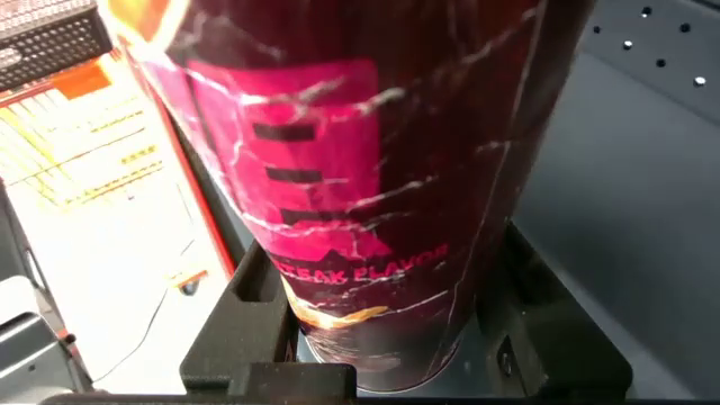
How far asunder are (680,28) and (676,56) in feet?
0.057

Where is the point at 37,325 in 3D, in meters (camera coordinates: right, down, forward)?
(-0.312, 0.121, 0.356)

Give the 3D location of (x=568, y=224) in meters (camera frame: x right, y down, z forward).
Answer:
(0.127, 0.014, 0.222)

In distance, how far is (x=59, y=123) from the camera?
0.613 m

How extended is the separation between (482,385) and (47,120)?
0.746 m

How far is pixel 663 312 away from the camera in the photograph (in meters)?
0.189

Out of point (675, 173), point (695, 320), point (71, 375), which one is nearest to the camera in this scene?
point (695, 320)

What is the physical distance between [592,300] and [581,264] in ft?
0.069

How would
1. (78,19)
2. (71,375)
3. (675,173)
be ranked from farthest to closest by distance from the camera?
(78,19) > (71,375) > (675,173)

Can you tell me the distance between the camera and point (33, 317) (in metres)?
0.357

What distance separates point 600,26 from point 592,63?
0.090 feet

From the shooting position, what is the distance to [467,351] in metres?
0.185

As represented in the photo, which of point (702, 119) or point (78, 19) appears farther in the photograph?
point (78, 19)

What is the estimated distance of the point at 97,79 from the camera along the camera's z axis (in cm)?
58.8

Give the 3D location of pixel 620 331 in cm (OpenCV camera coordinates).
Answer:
(13.3, 6.6, 18.6)

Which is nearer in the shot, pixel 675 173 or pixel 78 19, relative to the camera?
pixel 675 173

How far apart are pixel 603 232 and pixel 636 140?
8.3 cm

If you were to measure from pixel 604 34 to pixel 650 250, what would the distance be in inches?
6.66

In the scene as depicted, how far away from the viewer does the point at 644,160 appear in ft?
0.797

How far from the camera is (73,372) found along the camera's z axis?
343mm

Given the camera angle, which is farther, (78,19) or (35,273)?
(78,19)

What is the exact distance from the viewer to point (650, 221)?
219mm

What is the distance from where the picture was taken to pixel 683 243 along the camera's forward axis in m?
0.210
